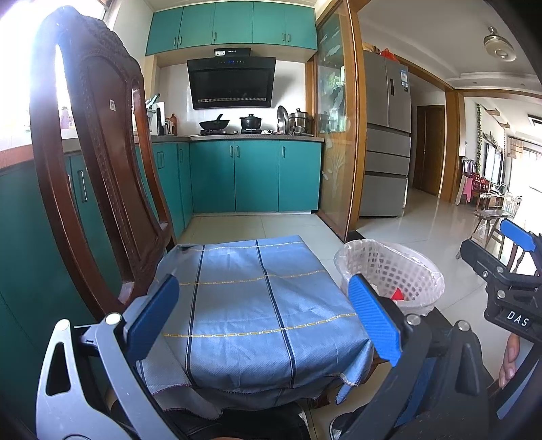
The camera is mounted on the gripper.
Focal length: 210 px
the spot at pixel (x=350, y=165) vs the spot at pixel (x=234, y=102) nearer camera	spot at pixel (x=350, y=165)
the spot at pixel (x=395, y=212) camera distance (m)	2.11
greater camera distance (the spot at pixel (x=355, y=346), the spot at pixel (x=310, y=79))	spot at pixel (x=310, y=79)
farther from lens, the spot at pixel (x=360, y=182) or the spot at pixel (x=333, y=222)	spot at pixel (x=333, y=222)
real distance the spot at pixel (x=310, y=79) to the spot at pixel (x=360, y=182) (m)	1.48
